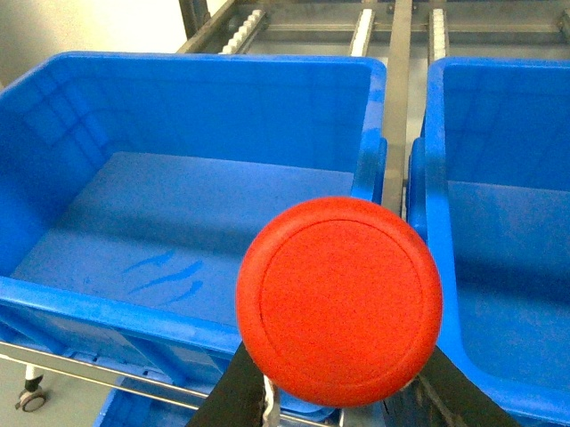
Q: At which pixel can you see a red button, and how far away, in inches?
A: (339, 302), 2.3 inches
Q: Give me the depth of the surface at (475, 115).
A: ~15.2 inches
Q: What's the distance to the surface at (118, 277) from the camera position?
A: ~16.4 inches
